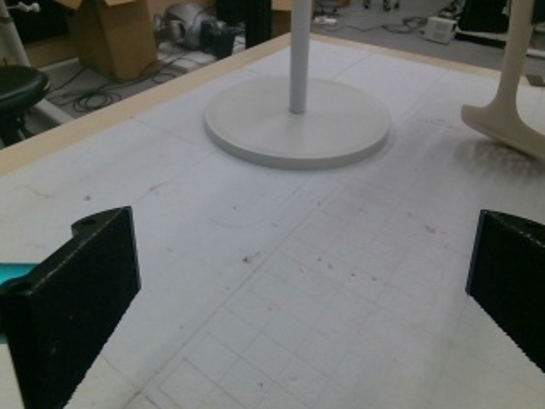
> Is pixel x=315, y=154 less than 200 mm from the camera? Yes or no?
No.
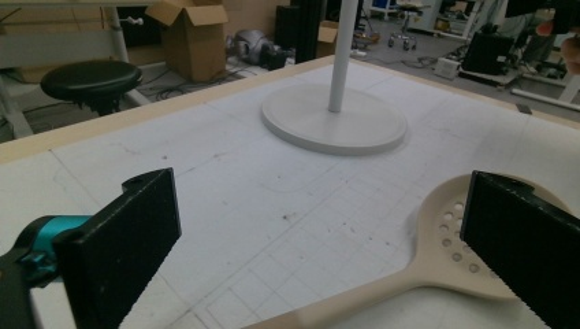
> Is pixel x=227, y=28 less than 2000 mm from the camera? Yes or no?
No.
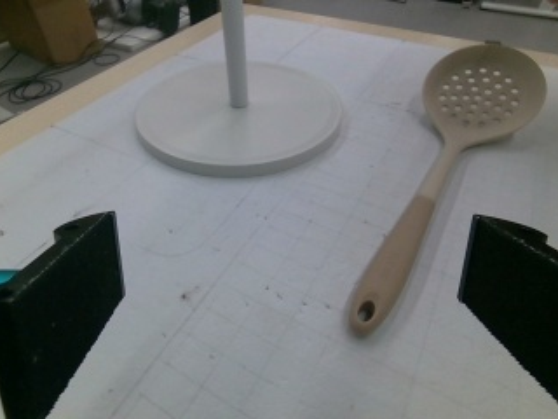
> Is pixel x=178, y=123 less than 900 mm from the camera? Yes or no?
Yes.
